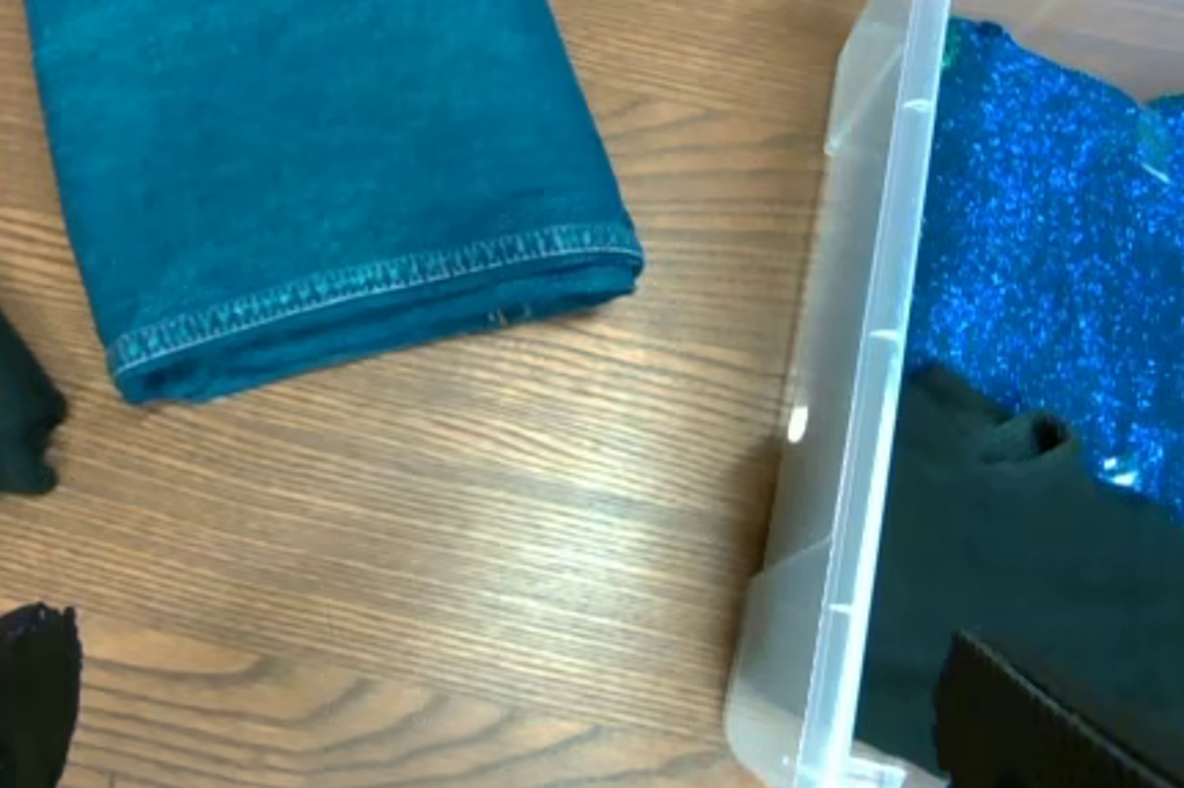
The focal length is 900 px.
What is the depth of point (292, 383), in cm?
38.1
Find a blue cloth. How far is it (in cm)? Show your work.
Pixel: (344, 201)
Endpoints: (49, 137), (551, 14)
Apparent span = sqrt((551 - 49)^2 + (137 - 14)^2) = 517 px
Real span ≈ 21.3 cm
Distance = focal length * real span / apparent span = 900 * 21.3 / 517 = 37.1 cm
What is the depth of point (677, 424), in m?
0.387
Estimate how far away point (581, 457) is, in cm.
38.1
